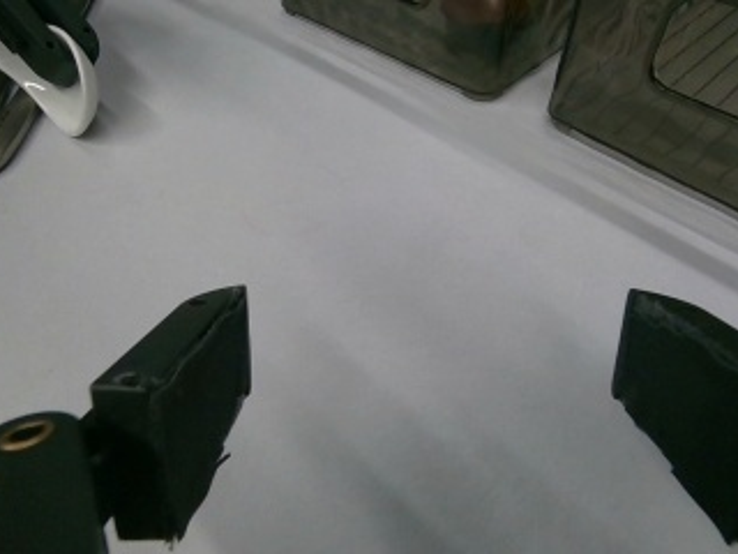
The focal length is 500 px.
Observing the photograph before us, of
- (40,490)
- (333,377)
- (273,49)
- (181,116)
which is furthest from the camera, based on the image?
(273,49)

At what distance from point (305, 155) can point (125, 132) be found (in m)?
0.09

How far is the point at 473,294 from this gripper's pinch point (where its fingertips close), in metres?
0.05

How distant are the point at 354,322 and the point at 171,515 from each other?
3.71 inches

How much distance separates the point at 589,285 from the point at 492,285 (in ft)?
0.10

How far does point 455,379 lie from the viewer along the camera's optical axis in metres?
0.14

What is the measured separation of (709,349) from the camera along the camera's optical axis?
7.1 cm

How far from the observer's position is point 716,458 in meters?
0.07

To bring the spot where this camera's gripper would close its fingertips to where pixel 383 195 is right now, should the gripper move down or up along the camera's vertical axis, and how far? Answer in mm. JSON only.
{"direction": "up", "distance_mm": 37}

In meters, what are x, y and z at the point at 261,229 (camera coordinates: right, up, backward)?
(-0.038, 0.017, -0.182)

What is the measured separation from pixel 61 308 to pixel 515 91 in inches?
7.85

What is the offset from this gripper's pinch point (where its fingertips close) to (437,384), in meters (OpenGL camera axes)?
(0.007, -0.024, -0.028)

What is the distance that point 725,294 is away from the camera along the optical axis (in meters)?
0.15

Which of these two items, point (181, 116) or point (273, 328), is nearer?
point (273, 328)

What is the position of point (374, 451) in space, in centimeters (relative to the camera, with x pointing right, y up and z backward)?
(0.2, -4.5, -13.0)

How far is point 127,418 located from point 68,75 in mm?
207

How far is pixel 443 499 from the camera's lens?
12.2 cm

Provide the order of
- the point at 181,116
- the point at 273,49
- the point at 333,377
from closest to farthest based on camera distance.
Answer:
the point at 333,377, the point at 181,116, the point at 273,49

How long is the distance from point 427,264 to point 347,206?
0.04 m

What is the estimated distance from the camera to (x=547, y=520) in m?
0.12

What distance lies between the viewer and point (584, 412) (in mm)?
132

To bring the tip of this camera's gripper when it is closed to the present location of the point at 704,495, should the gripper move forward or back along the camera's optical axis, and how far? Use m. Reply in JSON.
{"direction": "back", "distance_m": 0.041}

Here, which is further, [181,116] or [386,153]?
[181,116]

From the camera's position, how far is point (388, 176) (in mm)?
195

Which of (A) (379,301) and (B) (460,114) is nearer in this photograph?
(A) (379,301)

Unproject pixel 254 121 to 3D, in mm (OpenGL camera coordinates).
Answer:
(-50, 69, -222)

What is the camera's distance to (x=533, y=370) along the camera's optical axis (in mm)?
141
